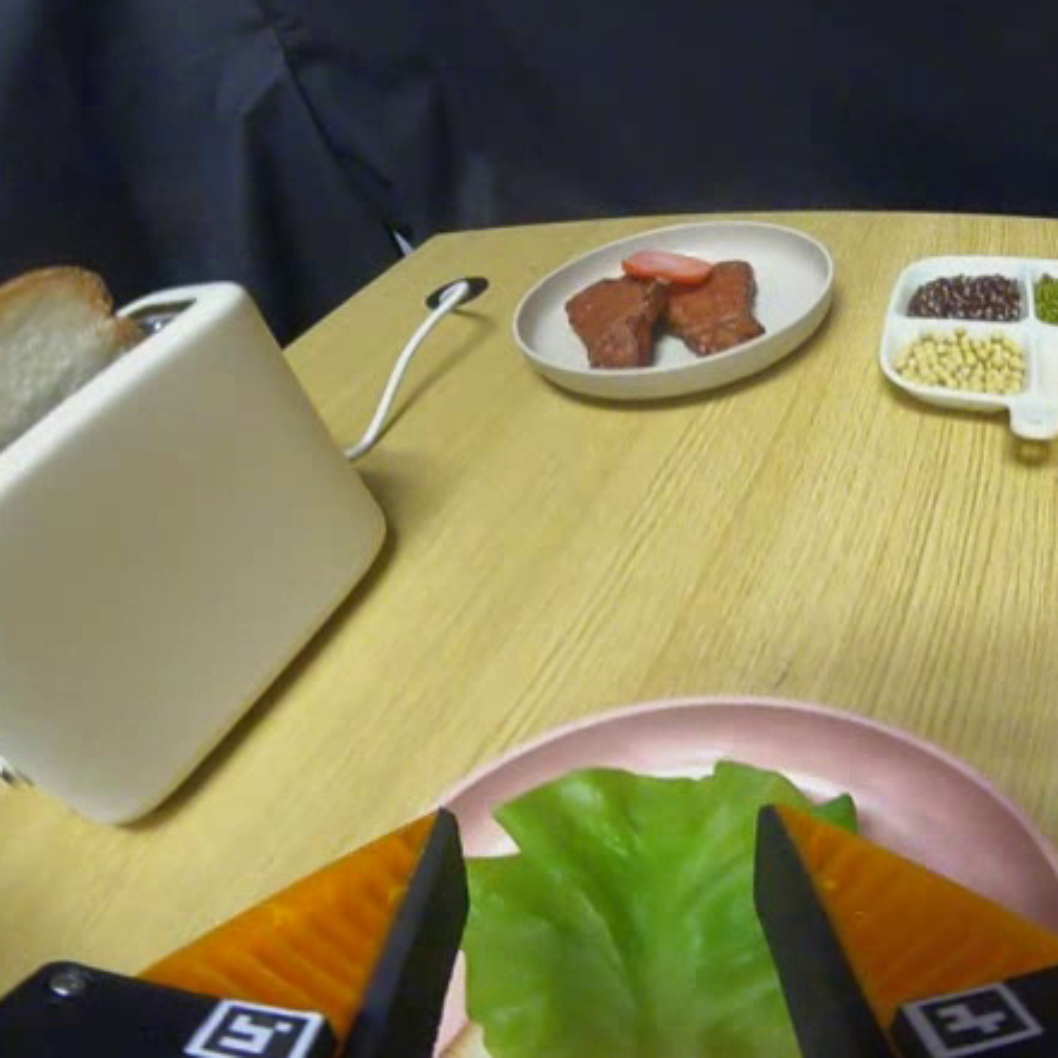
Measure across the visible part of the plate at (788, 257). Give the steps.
Real size ≈ 20.4 cm
Edge pixels: (521, 348), (833, 270)
Size in the image = √((833 - 521)² + (348 - 270)²) = 322 px
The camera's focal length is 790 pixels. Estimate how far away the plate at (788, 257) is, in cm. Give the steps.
Depth = focal length × real size / size in the image = 790 × 20.4 / 322 = 50.0 cm
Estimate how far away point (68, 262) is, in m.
0.740
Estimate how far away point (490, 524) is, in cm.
37.9
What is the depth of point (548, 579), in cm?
33.7
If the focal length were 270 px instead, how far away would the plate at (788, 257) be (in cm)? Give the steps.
Depth = focal length × real size / size in the image = 270 × 20.4 / 322 = 17.1 cm
